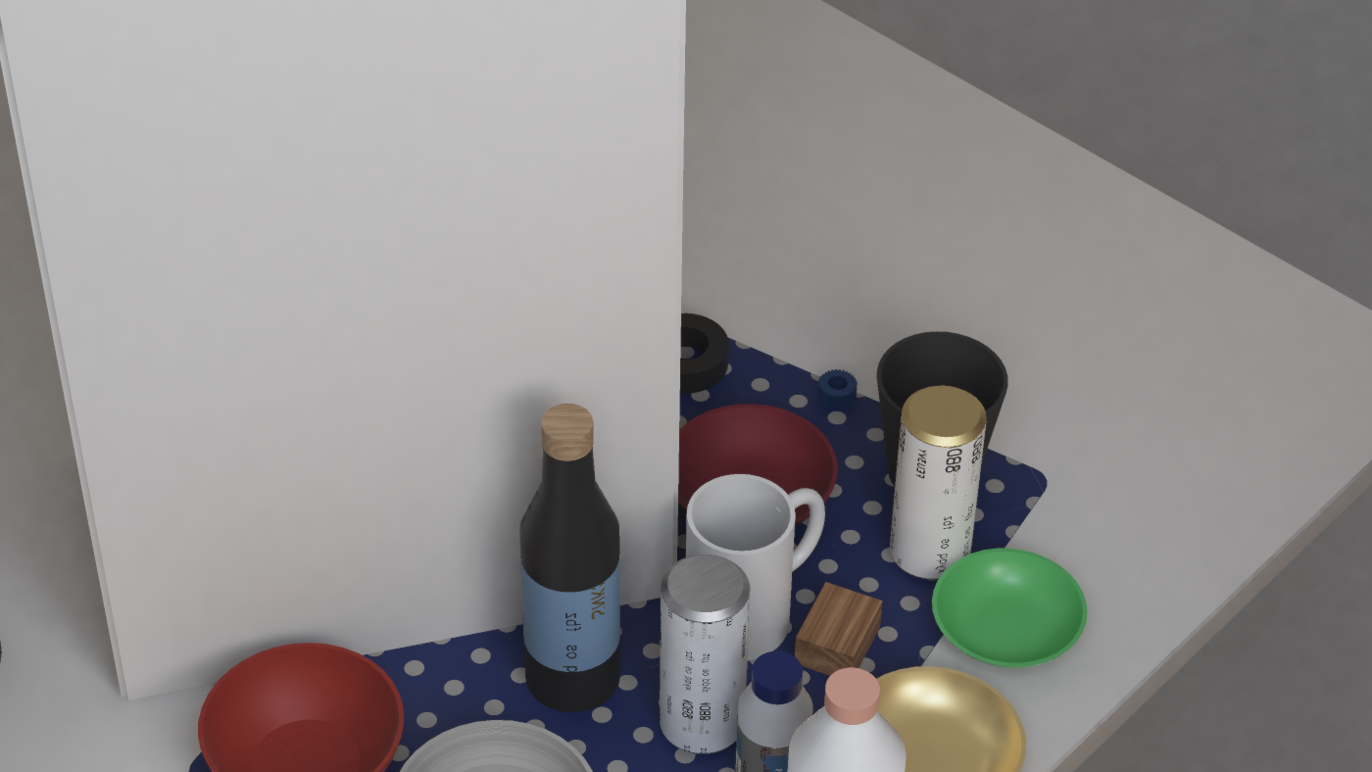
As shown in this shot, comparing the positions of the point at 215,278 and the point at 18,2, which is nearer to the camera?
the point at 18,2

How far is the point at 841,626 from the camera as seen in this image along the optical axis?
75.79 inches

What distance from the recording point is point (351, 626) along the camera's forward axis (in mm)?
1915

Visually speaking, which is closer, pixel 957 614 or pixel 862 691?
pixel 862 691

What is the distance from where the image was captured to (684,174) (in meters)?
2.27

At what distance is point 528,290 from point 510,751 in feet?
0.99

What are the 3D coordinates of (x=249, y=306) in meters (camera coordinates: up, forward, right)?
(0.045, 1.702, -0.244)

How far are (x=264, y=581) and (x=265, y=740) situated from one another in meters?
0.10

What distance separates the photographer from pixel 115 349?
66.88 inches

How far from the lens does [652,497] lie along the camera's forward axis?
190.3cm

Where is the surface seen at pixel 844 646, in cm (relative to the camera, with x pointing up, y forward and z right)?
(-16.3, 191.4, 9.9)

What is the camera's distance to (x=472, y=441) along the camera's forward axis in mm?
1825

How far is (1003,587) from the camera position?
197.5 centimetres

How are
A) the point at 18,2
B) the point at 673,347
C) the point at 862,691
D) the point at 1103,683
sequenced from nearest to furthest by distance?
the point at 18,2
the point at 862,691
the point at 673,347
the point at 1103,683

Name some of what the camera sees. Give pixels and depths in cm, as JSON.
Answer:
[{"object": "can", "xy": [703, 651], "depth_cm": 180.9}, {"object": "bowl", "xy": [1009, 607], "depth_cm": 196.6}]

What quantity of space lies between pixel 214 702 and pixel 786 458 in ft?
1.41

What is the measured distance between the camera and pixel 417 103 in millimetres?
1631

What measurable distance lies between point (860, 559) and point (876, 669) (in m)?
0.09
